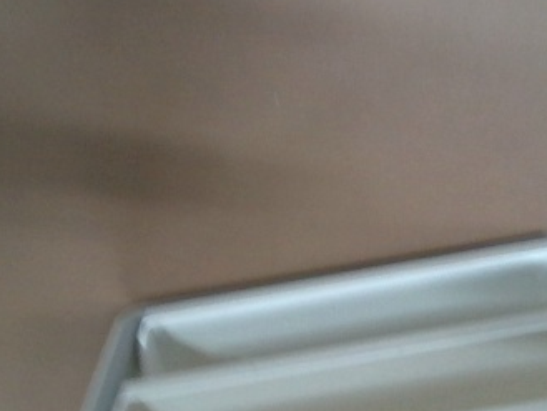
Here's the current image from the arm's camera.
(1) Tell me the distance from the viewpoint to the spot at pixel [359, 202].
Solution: ~373 mm
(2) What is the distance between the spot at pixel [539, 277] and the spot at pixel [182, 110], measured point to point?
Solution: ~222 mm
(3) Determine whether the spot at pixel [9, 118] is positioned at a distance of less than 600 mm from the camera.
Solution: yes
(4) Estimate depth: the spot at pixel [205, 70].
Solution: ~340 mm
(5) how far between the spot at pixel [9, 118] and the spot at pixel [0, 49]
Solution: ~38 mm
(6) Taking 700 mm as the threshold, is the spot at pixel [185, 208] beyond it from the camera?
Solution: no
